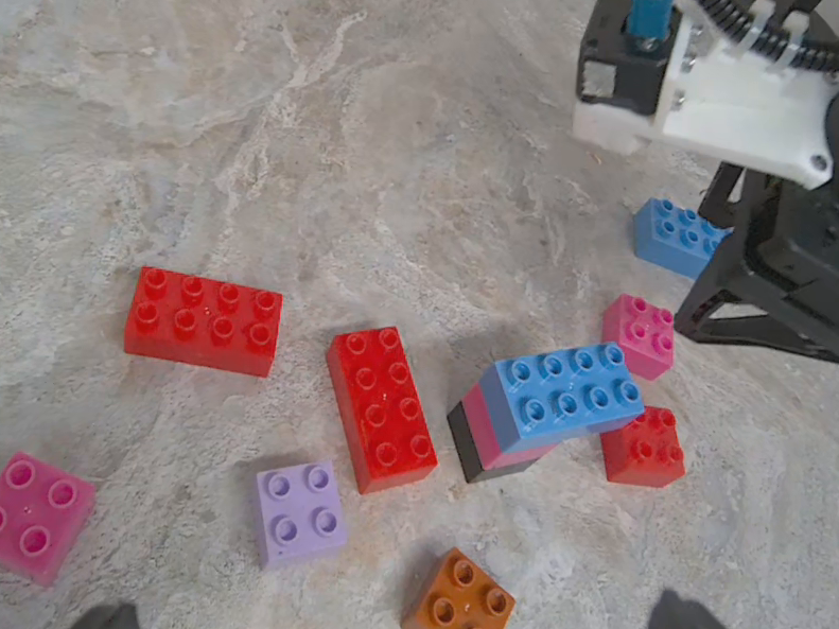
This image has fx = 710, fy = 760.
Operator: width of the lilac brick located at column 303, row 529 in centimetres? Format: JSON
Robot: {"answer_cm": 3.0}
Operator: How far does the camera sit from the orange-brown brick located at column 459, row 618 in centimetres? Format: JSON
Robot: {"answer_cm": 27.0}
